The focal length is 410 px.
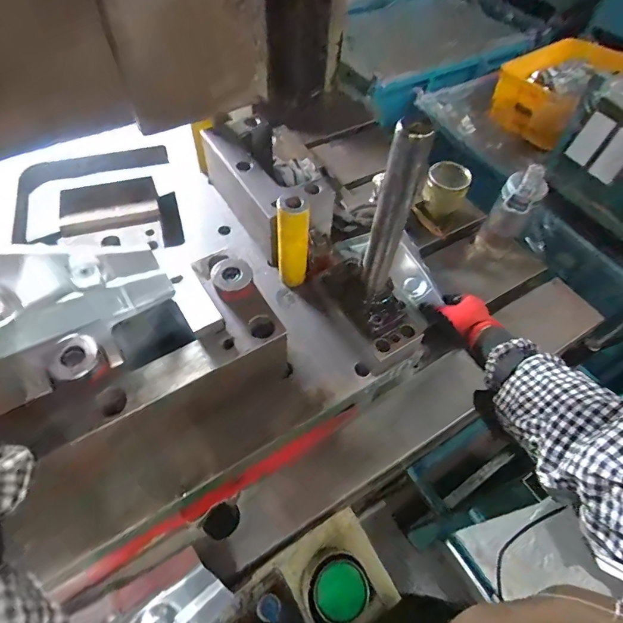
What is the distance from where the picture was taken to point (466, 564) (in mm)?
895

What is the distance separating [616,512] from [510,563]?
715mm

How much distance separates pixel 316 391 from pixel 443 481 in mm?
675

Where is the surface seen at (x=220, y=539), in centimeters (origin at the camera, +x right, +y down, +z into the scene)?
(-11.7, 29.3, 52.8)

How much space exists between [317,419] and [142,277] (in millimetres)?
261

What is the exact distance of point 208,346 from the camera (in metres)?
0.421

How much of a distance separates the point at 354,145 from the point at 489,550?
3.107 feet

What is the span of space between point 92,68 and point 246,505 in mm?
527

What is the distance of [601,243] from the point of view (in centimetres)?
149.7

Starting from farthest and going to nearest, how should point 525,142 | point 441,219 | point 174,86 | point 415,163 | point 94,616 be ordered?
point 525,142
point 441,219
point 94,616
point 415,163
point 174,86

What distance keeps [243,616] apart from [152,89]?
1.846 feet

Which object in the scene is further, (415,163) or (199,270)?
(199,270)

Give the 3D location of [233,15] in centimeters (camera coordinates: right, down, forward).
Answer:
(-4.1, -15.5, 21.6)

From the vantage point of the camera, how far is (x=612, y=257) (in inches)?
60.22

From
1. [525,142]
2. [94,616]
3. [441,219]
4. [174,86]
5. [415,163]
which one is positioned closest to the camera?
[174,86]

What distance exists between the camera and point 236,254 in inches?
24.67

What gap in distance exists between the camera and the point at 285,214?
0.485 m

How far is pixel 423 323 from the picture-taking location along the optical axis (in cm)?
65.3

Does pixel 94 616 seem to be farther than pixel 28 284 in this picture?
Yes

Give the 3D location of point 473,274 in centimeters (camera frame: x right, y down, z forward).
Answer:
(36.0, -8.3, 91.0)

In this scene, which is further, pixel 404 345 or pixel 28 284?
pixel 404 345

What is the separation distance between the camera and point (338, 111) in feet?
3.737

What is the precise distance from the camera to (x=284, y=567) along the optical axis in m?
0.530
